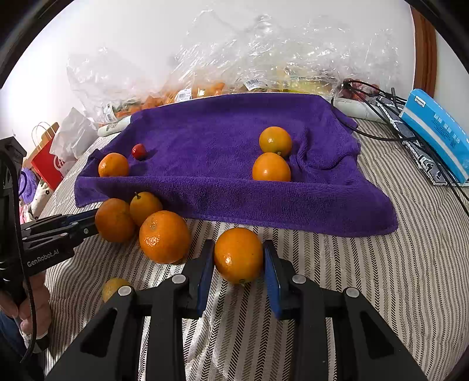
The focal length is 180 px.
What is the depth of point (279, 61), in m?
0.27
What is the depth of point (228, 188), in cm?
12.5
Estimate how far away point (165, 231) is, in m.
0.12
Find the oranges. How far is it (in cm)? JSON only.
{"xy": [238, 254], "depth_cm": 10.0}
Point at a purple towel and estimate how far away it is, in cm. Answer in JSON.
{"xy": [222, 164], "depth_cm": 19.2}
